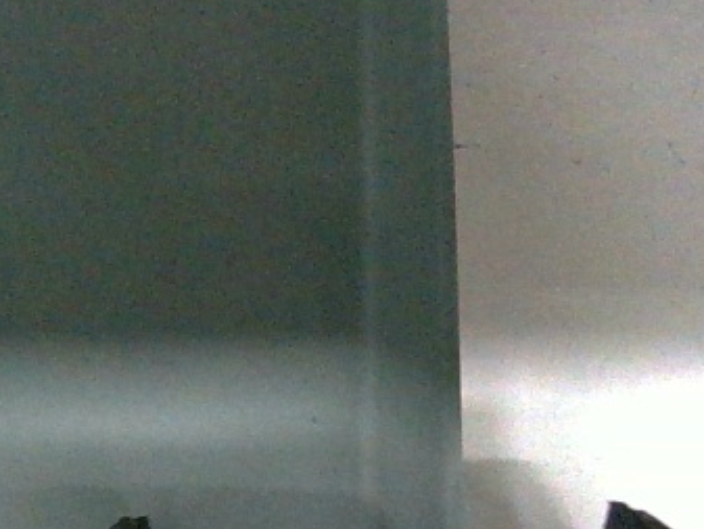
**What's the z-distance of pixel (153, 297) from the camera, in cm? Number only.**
11.4

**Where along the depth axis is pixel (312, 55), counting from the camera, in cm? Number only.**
13.0

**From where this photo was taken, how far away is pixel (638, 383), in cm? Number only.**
11.8

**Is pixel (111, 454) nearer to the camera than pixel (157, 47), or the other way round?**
pixel (111, 454)

